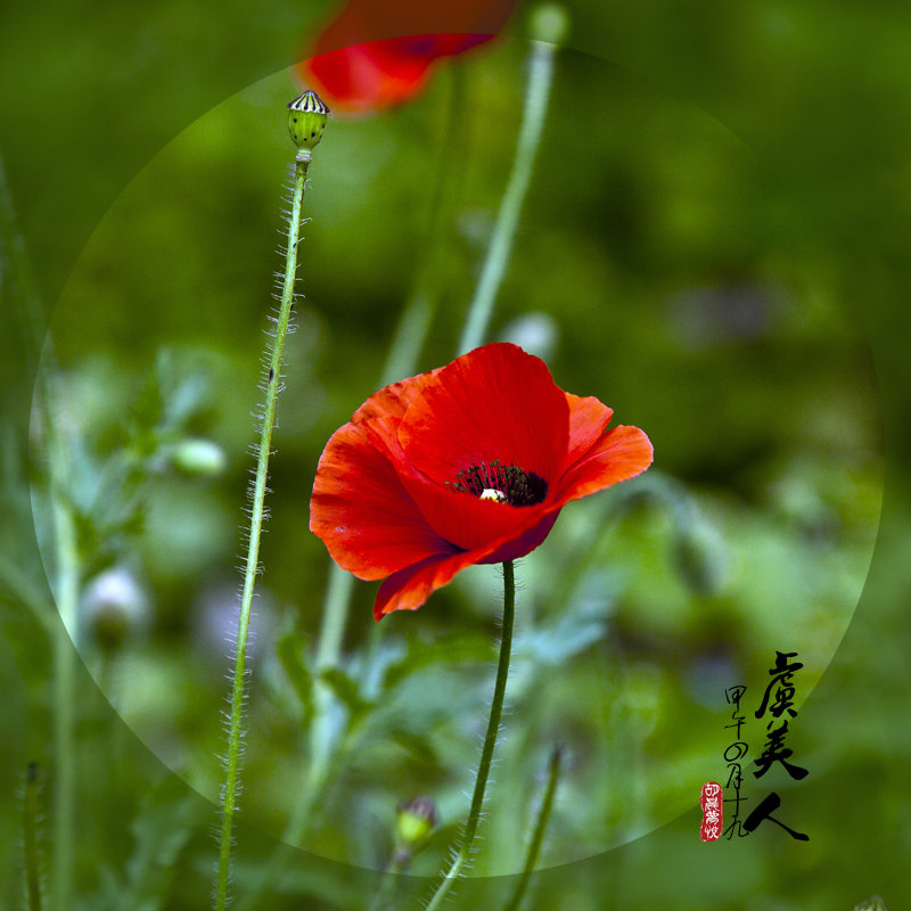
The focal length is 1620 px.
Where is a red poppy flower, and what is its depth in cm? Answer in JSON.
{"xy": [460, 470], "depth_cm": 32.9}
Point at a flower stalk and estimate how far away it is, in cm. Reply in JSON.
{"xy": [514, 193], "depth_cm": 42.5}
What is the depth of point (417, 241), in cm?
46.1
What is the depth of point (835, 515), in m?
0.470
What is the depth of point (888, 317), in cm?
50.1
